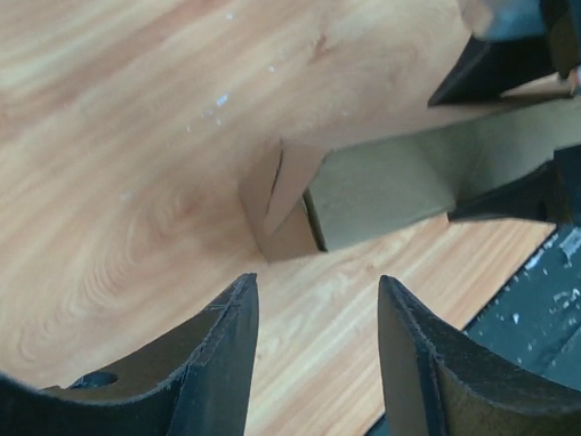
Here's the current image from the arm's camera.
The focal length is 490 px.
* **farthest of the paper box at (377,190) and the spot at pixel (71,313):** the spot at pixel (71,313)
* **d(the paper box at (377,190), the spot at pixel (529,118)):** 8.2 centimetres
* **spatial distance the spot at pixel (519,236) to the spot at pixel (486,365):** 29.3 centimetres
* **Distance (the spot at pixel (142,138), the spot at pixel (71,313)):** 10.2 centimetres
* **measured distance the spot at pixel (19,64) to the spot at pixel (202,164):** 10.8 centimetres
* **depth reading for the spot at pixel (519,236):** 34.3 centimetres
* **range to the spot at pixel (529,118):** 22.0 centimetres
